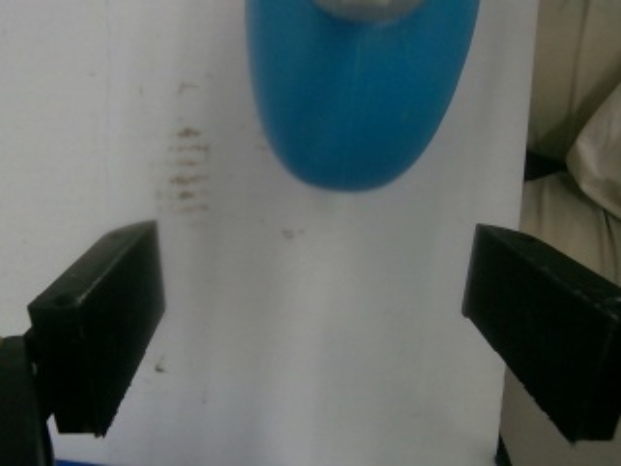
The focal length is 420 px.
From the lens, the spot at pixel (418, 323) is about 31.5 cm away.
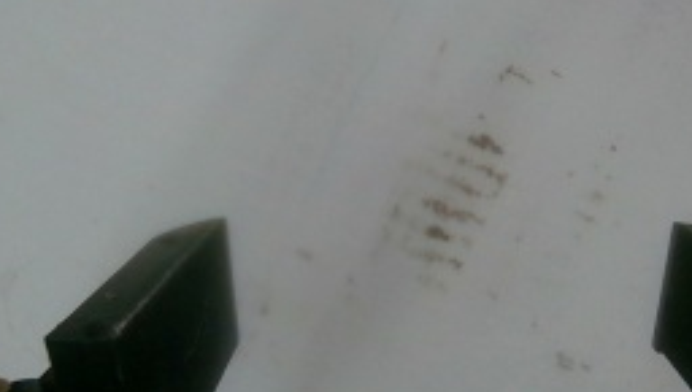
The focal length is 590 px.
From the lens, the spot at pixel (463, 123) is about 26.2 cm away.
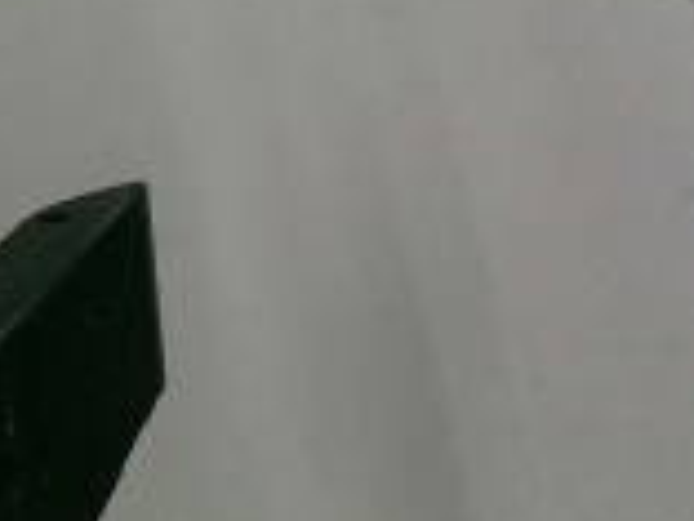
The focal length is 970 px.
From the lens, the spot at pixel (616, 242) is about 20.0 cm away.
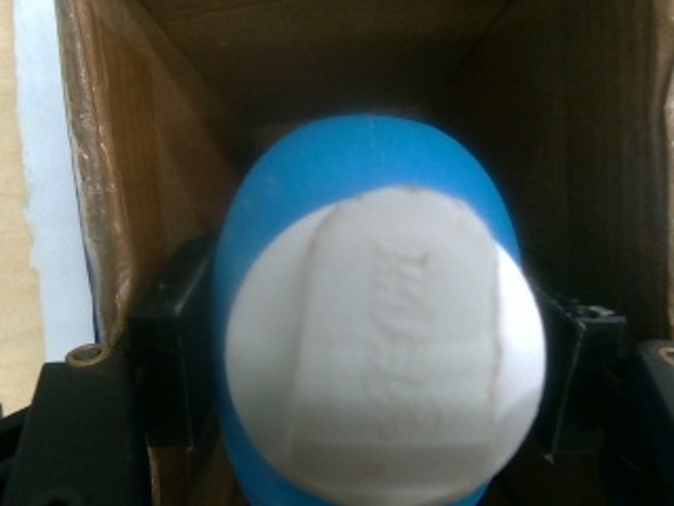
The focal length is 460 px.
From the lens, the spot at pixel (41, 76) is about 24.1 cm away.
